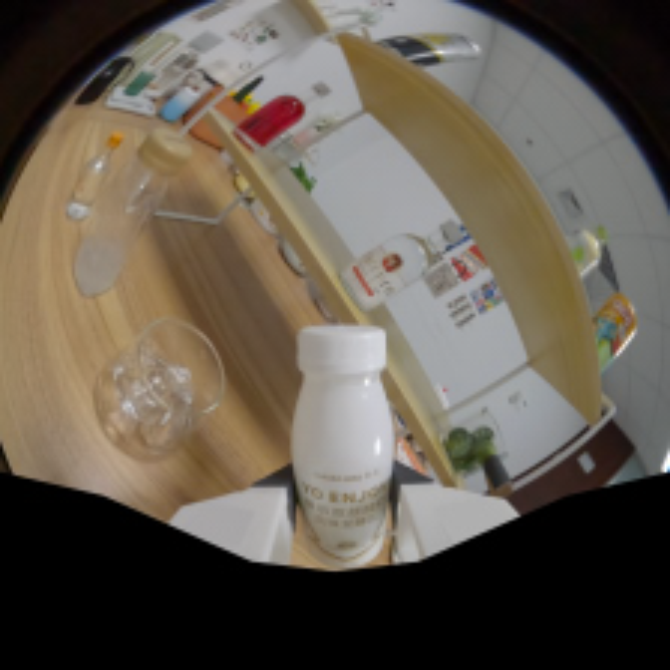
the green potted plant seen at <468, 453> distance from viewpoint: 196 millimeters
